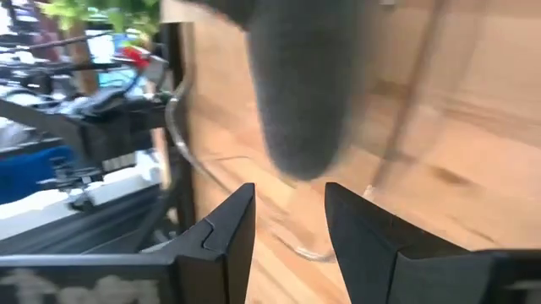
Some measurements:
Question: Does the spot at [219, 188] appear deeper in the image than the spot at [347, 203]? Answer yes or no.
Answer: Yes.

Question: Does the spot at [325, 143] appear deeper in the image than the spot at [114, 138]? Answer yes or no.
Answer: No.

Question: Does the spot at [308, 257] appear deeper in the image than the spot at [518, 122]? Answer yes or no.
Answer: Yes.

